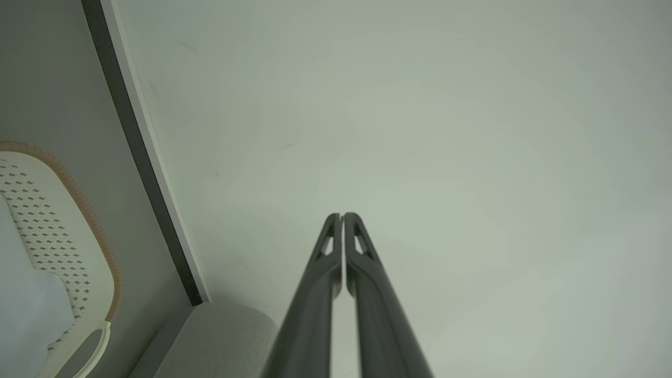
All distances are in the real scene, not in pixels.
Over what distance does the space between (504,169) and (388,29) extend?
413 mm

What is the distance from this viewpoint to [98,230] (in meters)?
0.364

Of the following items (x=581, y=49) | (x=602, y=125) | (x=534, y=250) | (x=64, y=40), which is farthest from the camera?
(x=534, y=250)

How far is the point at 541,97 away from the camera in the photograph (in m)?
0.524

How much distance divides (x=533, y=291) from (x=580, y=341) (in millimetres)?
383

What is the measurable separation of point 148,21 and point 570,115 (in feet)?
2.922

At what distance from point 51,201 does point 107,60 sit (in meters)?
0.345

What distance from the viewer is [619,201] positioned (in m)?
0.611

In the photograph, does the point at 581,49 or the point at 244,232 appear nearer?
the point at 581,49

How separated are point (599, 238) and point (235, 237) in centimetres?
101.3

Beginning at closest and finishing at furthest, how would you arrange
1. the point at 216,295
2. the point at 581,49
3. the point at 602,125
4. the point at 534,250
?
1. the point at 581,49
2. the point at 602,125
3. the point at 534,250
4. the point at 216,295

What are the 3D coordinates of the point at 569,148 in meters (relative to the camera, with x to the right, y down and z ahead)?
(0.537, -0.119, 0.567)

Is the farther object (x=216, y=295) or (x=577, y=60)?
(x=216, y=295)

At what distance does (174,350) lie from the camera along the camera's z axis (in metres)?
0.585

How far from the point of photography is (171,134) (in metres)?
0.584

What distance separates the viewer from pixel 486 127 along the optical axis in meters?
0.561

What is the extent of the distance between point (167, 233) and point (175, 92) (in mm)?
393

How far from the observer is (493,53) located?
492mm

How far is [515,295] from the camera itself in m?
0.802

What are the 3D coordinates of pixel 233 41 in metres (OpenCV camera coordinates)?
(-0.201, -0.311, 0.492)

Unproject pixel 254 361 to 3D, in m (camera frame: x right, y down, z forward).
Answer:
(-0.190, 0.380, 0.591)

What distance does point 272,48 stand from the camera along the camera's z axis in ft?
1.632

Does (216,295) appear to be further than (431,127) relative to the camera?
Yes
